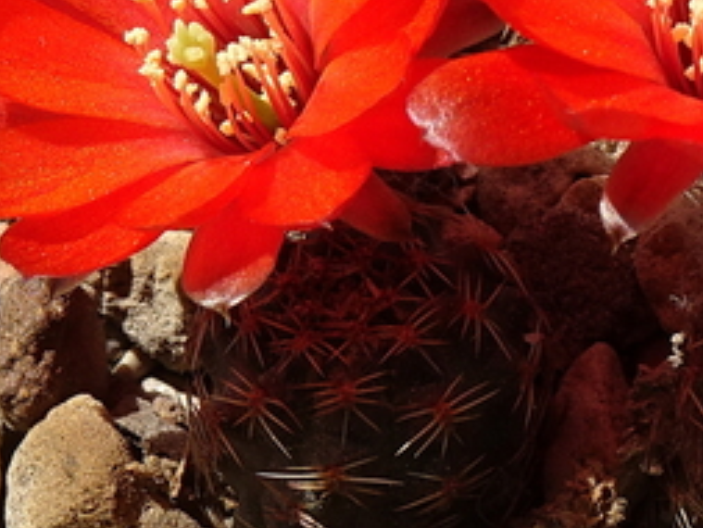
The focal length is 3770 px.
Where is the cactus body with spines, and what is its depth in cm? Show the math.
Position in the image: (373, 393)
Opposite edges: (220, 496), (520, 287)
Size in pixels = √((520 − 220)² + (496 − 287)²) = 366 px
Physical size ≈ 2.0 cm
Depth = focal length × physical size ÷ size in pixels = 3770 × 2.0 ÷ 366 = 20.6 cm
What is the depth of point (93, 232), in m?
0.189
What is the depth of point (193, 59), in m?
0.195
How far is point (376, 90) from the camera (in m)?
0.186
